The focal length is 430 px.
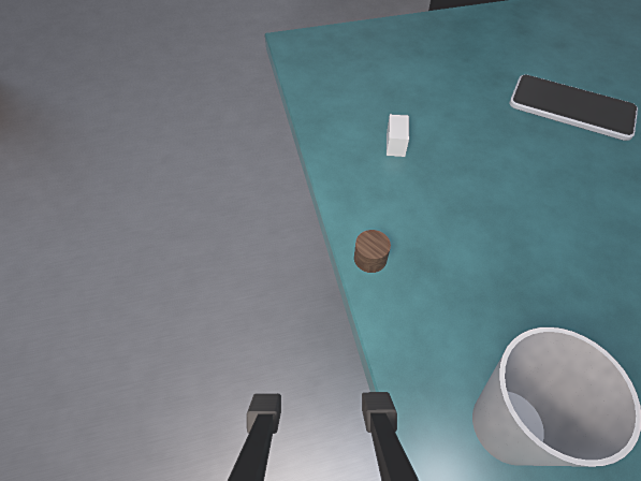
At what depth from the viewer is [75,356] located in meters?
1.000

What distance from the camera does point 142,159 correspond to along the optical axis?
1356 mm

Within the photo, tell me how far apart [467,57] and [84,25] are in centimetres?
182.7

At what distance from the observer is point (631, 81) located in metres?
0.586

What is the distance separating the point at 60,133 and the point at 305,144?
1270 millimetres

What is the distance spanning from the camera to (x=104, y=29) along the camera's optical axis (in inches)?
70.13

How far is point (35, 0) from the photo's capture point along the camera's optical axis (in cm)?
191.7

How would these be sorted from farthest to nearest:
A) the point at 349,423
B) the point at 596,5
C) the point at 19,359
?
the point at 19,359 → the point at 349,423 → the point at 596,5

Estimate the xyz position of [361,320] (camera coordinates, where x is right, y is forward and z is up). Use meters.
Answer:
(0.037, 0.389, -0.072)

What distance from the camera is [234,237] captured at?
46.78 inches

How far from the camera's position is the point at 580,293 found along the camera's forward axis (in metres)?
0.405

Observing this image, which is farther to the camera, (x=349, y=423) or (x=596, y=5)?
(x=349, y=423)

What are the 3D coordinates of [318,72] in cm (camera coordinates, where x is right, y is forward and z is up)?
(-0.3, 59.6, 23.7)

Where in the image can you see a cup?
(557, 404)

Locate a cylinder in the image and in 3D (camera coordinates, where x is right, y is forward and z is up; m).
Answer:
(372, 250), at (0.048, 0.400, -0.009)

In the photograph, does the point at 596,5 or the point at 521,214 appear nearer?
the point at 521,214

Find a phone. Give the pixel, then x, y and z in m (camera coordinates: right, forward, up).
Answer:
(576, 106), at (0.325, 0.543, 0.170)

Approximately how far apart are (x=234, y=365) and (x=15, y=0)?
205.4cm

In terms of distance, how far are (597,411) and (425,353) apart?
0.417ft

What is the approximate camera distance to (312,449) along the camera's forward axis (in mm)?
895

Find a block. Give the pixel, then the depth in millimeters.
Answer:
(397, 135), 485 millimeters
